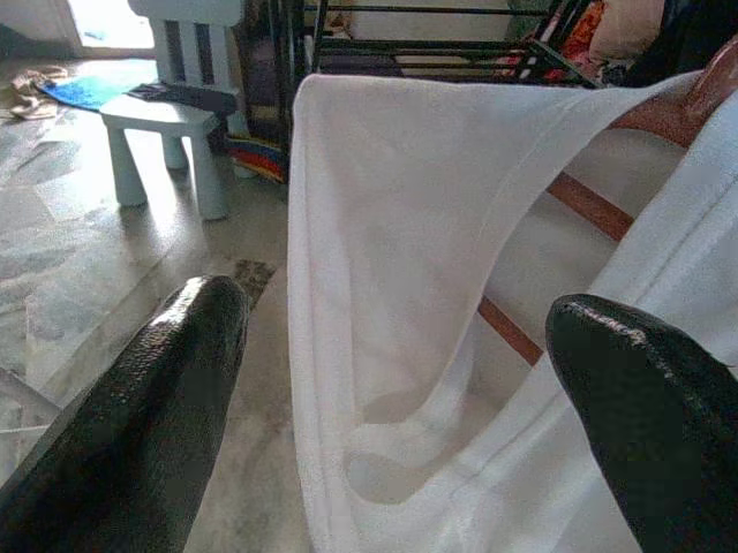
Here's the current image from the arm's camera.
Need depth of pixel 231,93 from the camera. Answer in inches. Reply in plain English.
The range from the camera to pixel 231,93 is 47.0 inches.
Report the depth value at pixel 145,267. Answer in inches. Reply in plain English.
In this image, the depth of pixel 145,267 is roughly 42.5 inches.
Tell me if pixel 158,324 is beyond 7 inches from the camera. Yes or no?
no
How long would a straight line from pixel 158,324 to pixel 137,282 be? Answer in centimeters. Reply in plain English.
Taking depth into account, pixel 158,324 and pixel 137,282 are 108.8 centimeters apart.
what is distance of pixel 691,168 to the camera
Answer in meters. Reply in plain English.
The z-distance from the camera to pixel 691,168 is 0.122 meters.
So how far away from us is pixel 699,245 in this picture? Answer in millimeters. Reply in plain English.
Pixel 699,245 appears at a camera distance of 122 millimeters.
